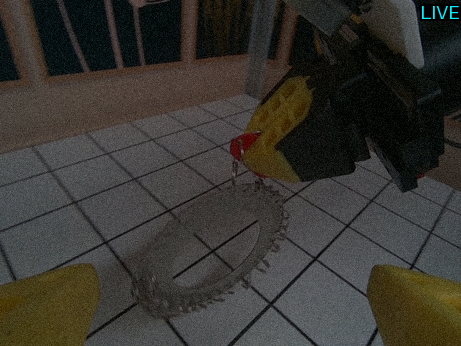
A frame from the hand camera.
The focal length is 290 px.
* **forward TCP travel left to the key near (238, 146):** 105 millimeters
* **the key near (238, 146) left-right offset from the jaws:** Right 4 millimeters
